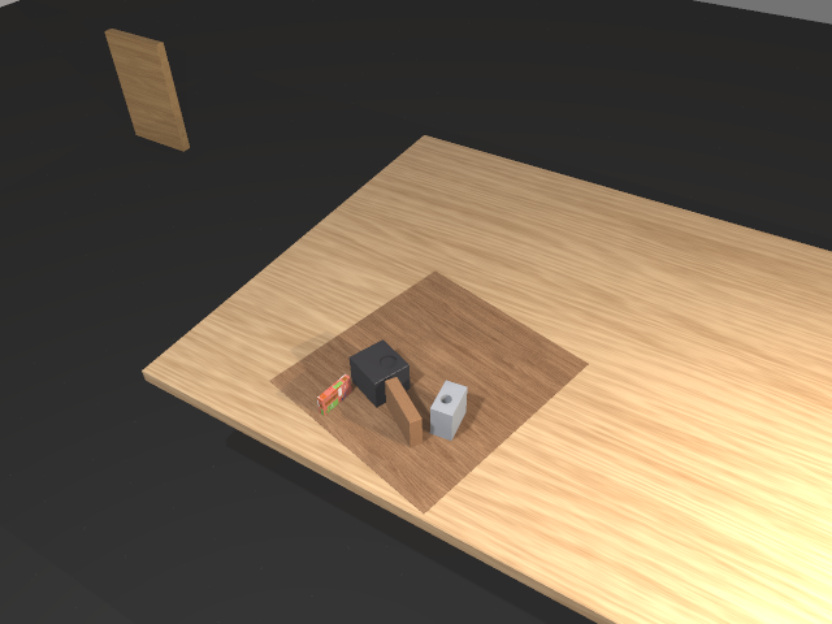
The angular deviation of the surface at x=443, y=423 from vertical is 0°.
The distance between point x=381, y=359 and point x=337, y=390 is 91 mm.
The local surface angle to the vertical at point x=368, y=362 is 90°.
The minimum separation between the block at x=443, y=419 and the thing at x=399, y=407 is 20 mm.
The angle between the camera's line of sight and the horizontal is 43°.
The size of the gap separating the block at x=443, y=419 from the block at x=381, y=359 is 71 mm.
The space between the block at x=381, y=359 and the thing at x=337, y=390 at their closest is 14 mm.
